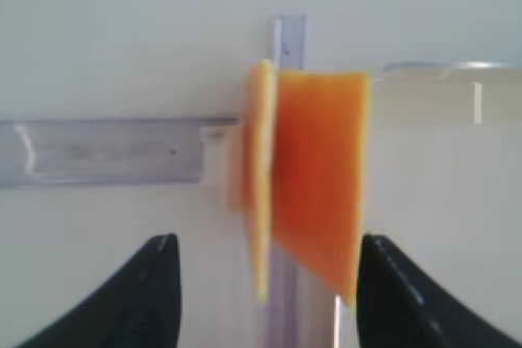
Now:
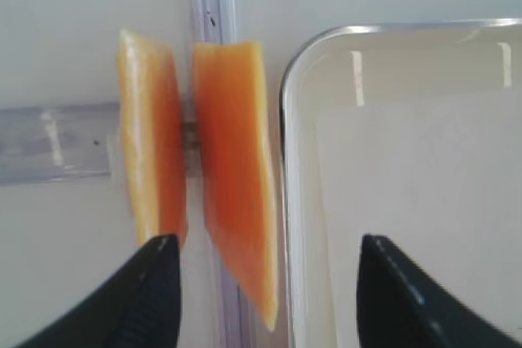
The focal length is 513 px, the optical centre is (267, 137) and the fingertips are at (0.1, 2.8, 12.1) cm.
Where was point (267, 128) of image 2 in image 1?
[366, 141]
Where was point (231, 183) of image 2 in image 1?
[319, 186]
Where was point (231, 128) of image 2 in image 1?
[327, 141]
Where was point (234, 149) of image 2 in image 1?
[328, 158]
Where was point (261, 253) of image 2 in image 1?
[348, 249]
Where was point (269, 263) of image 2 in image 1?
[355, 257]
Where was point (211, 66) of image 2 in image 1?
[301, 90]
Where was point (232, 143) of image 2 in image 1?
[326, 153]
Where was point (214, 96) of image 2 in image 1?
[303, 114]
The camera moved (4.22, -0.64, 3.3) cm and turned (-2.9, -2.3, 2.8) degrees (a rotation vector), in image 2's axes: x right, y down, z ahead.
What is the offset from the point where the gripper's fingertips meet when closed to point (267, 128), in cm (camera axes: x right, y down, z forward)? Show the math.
In image 1: (366, 141)
Lens distortion: small
With the camera's turn undone = (366, 141) rotated by (2.9, 2.3, -2.8) degrees = (387, 110)
Parallax in x = 387 - 267 = 120 px
Pixels from centre = 387 - 267 = 120 px
Depth = (focal length * move right - pixels from centre * move ahead) / parallax = (513 * 4.22 - 120 * 3.3) / 120 = (2164.86 - 396) / 120 = 1768.86 / 120 = 14.7 cm
Right of the camera = (x - centre x) * depth / focal length = (267 - 267) * 14.7 / 513 = 0.0 cm
Down from the camera = (y - centre y) * depth / focal length = (128 - 137) * 14.7 / 513 = -0.3 cm
Offset = (right, down, depth) - fingertips = (0.0, -0.3, 14.7) - (0.1, 2.8, 12.1) = (-0.1, -3.1, 2.6) cm
Between the fingers? no
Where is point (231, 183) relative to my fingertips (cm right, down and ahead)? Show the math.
In image 1: (319, 186)
Lens distortion: small
With the camera's turn undone = (319, 186) rotated by (2.9, 2.3, -2.8) degrees = (341, 157)
Parallax in x = 341 - 231 = 110 px
Pixels from centre = 341 - 267 = 74 px
Depth = (focal length * move right - pixels from centre * move ahead) / parallax = (513 * 4.22 - 74 * 3.3) / 110 = (2164.86 - 244.2) / 110 = 1920.66 / 110 = 17.5 cm
Right of the camera = (x - centre x) * depth / focal length = (231 - 267) * 17.5 / 513 = -1.2 cm
Down from the camera = (y - centre y) * depth / focal length = (183 - 137) * 17.5 / 513 = 1.6 cm
Offset = (right, down, depth) - fingertips = (-1.2, 1.6, 17.5) - (0.1, 2.8, 12.1) = (-1.3, -1.2, 5.4) cm
Between the fingers? no
